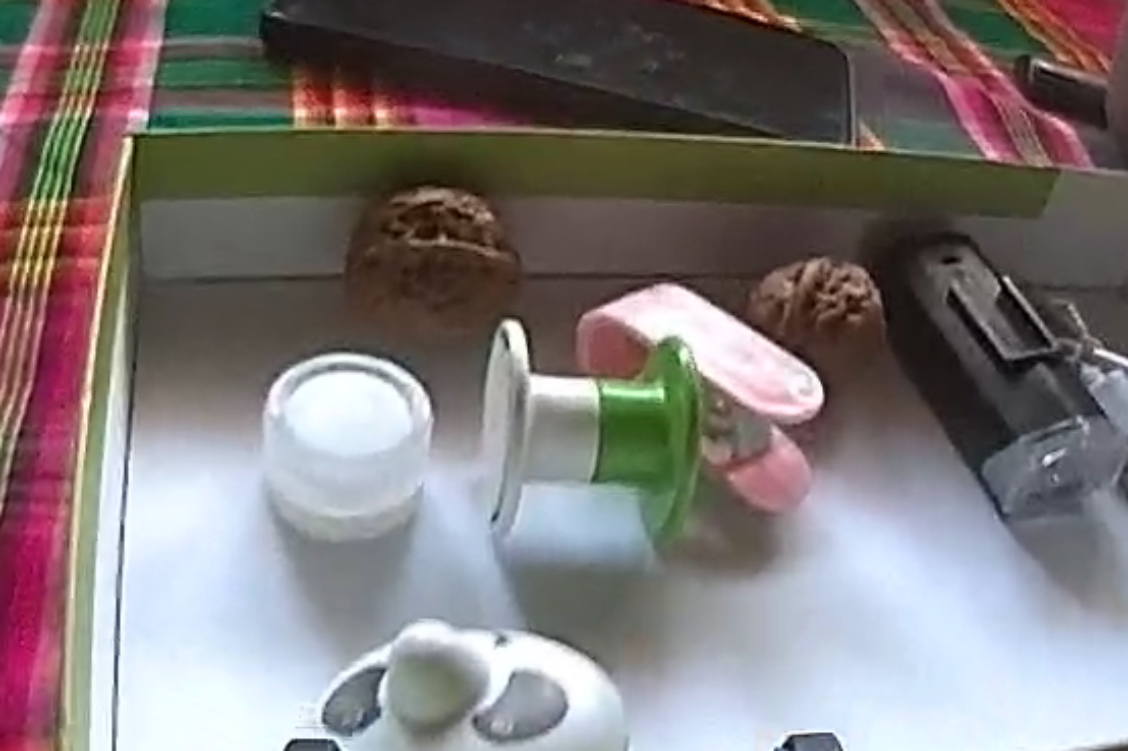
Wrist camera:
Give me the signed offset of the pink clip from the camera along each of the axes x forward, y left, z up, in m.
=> [0.211, -0.030, 0.014]
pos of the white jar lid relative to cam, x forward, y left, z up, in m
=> [0.195, 0.033, 0.003]
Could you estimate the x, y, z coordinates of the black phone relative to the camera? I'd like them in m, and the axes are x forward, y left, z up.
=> [0.330, -0.002, 0.115]
